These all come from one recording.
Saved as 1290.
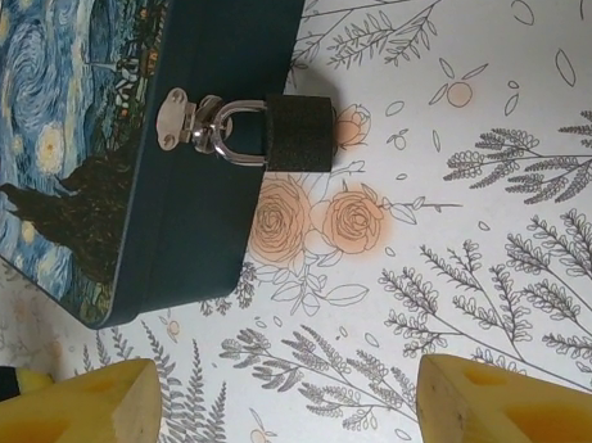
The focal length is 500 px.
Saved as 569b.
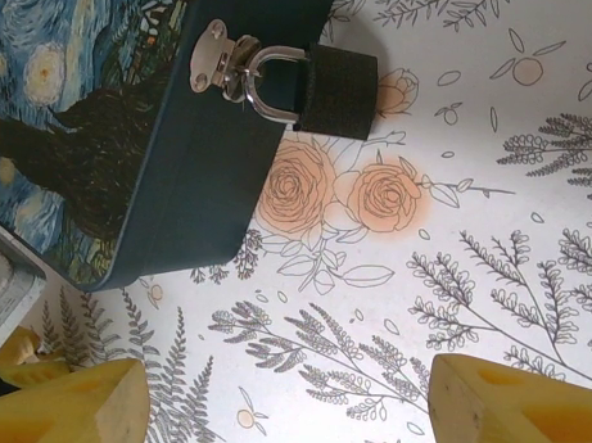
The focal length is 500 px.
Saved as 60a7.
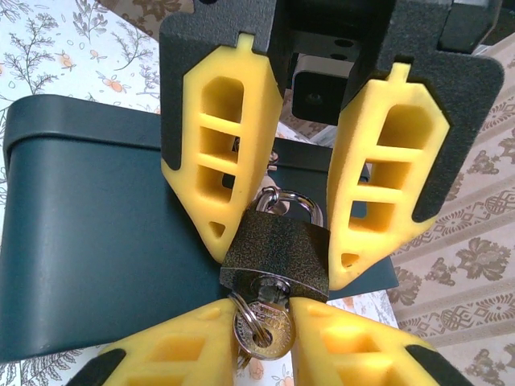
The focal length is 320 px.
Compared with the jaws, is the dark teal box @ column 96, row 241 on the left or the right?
Left for the dark teal box @ column 96, row 241.
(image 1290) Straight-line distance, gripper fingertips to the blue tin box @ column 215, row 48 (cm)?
I'd put it at 13 centimetres.
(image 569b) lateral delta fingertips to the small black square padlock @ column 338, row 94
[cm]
Close to 2 centimetres right.
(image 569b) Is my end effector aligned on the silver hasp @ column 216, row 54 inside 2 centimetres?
Nope
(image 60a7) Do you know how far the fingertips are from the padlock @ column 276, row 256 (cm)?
Estimated at 2 centimetres.
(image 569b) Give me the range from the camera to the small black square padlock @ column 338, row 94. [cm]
18 centimetres.
